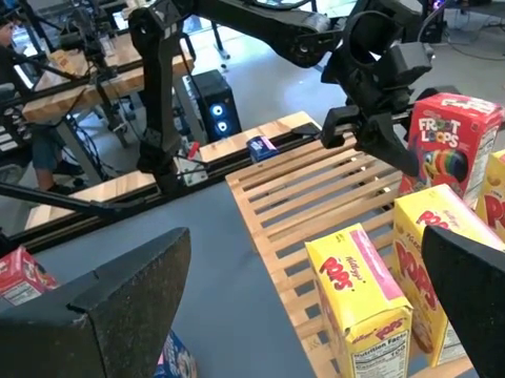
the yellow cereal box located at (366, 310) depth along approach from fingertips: 5.7 centimetres.
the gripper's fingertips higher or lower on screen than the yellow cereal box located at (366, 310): Higher.
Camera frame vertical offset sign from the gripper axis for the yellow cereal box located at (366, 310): Down.
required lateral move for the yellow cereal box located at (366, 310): Right.
